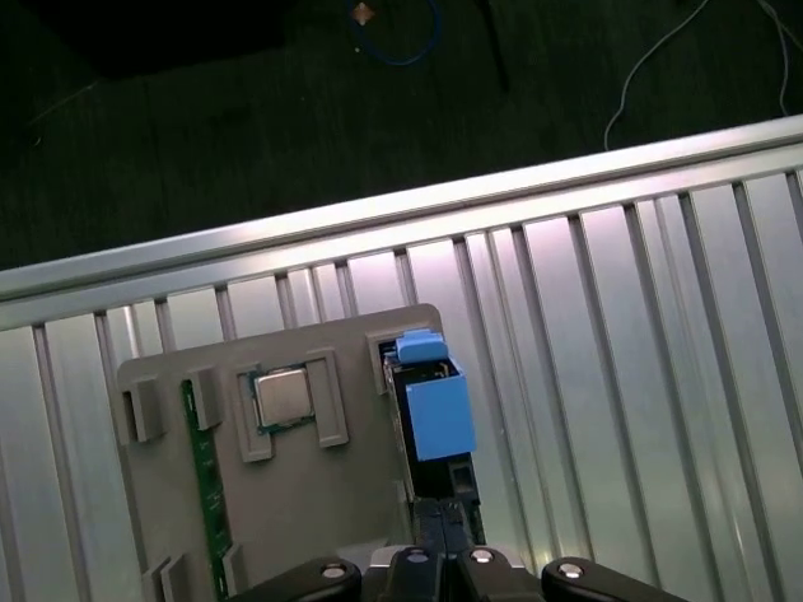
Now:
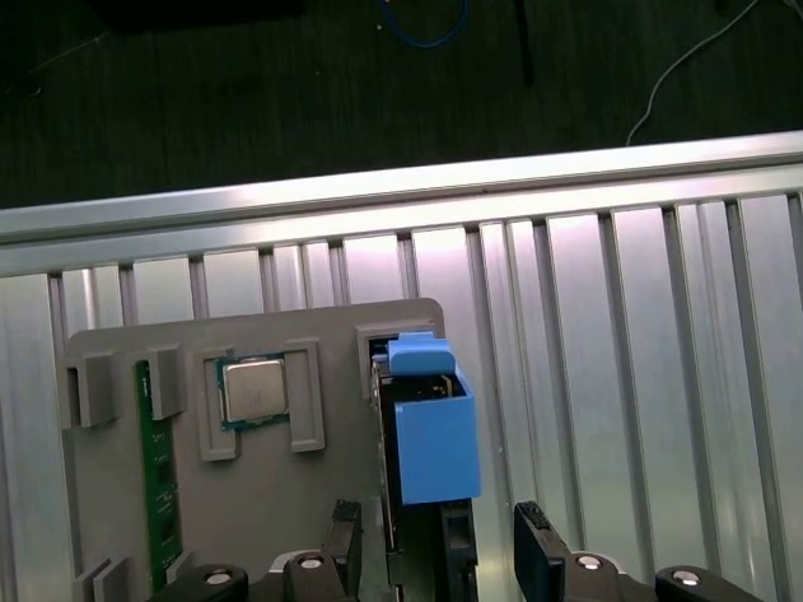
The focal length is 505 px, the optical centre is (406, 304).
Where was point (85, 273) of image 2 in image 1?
[126, 309]
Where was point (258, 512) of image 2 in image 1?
[295, 503]
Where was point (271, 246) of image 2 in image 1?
[285, 271]
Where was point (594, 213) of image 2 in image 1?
[564, 215]
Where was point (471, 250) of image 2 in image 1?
[460, 258]
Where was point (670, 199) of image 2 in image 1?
[629, 197]
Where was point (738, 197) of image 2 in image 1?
[689, 190]
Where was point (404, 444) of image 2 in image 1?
[415, 415]
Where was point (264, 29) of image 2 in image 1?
[247, 63]
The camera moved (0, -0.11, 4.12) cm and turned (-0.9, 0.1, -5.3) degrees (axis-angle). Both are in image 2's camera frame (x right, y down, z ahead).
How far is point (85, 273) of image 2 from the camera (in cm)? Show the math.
In image 1: (126, 309)
Lens distortion: small
Corrected for the turn = (126, 309) rotated by (0.9, -0.1, 5.3) degrees = (126, 275)
Disparity in x = 126 - 85 = 41 px
Pixels from centre = 126 - 406 = -280 px
Depth = (focal length * move right - pixels from centre * move ahead) / disparity = (505 * 0 - (-280) * 4.12) / 41 = (0 - (-1153.6)) / 41 = 1153.6 / 41 = 28.1 cm
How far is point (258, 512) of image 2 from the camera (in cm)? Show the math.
In image 1: (295, 503)
Lens distortion: small
Corrected for the turn = (295, 503) rotated by (0.9, -0.1, 5.3) degrees = (277, 483)
Disparity in y = 483 - 512 = -29 px
Pixels from centre = 483 - 304 = 179 px
Depth = (focal length * move down - pixels from centre * move ahead) / disparity = (505 * (-0.11) - 179 * 4.12) / (-29) = (-55.55 - 737.48) / (-29) = -793.03 / (-29) = 27.3 cm
